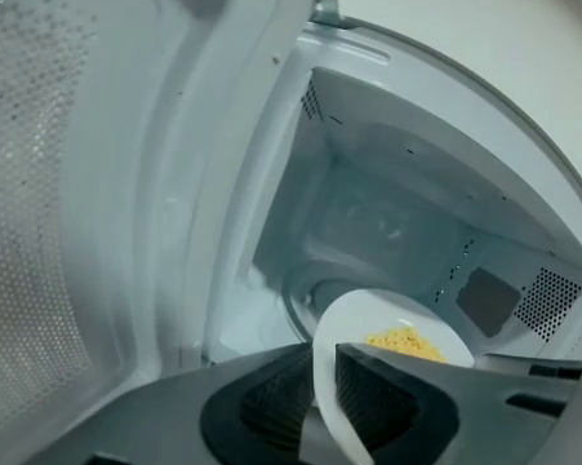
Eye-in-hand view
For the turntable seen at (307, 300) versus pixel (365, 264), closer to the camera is the turntable seen at (307, 300).
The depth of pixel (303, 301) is 20.9 cm.
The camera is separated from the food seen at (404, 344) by 11.8 cm.
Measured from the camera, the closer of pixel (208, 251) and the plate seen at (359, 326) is pixel (208, 251).
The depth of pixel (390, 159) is 23.0 cm.
